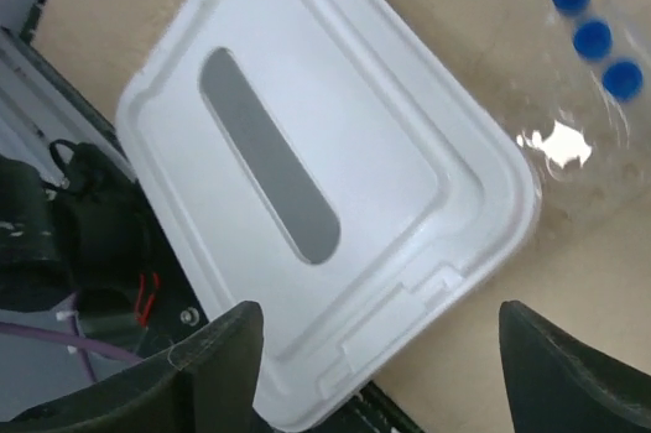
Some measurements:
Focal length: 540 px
> What is the fingertip distance to the lid @ (338, 181) (cm)? No need to be exact. Tell me briefly.
roughly 17cm
